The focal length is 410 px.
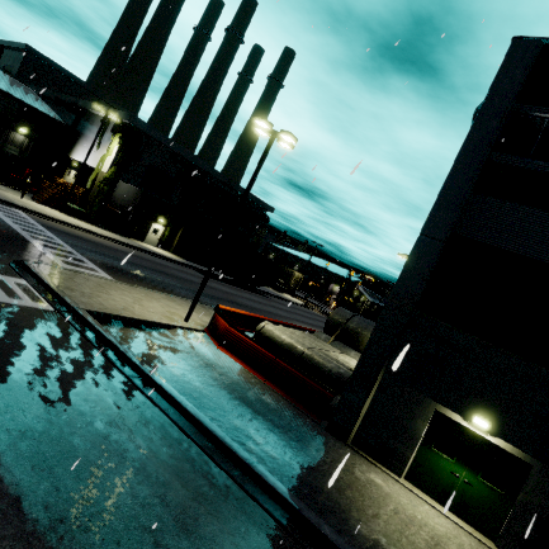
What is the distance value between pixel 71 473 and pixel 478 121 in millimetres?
14876

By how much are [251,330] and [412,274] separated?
12373mm

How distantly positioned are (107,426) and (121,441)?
1.85 ft

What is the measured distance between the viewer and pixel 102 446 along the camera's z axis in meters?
8.27

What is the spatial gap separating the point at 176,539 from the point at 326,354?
11.7 meters

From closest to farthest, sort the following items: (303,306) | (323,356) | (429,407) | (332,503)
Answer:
1. (332,503)
2. (429,407)
3. (323,356)
4. (303,306)

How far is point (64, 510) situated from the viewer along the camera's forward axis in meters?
6.39

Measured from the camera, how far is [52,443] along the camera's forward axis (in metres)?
7.82

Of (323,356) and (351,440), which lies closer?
(351,440)

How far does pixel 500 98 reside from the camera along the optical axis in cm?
1313

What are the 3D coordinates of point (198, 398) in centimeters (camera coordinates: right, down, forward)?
(-228, 391, 1289)

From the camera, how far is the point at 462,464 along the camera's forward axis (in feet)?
37.4

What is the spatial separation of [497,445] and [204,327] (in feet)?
45.0

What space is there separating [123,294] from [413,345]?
43.8 ft

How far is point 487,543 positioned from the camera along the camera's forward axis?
10286 millimetres

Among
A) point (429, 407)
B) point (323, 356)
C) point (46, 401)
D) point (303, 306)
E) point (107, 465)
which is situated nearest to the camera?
point (107, 465)

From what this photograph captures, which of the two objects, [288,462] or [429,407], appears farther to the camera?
[429,407]

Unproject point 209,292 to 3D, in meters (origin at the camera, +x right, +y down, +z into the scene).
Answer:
(-5.04, 1.57, 34.15)

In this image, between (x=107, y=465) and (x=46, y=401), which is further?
(x=46, y=401)

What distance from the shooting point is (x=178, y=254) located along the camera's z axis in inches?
1905

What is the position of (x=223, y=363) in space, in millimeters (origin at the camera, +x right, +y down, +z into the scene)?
(-1911, 3595, 16447)

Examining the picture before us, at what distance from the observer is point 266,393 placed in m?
15.0

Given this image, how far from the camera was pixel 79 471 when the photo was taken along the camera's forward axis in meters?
7.35
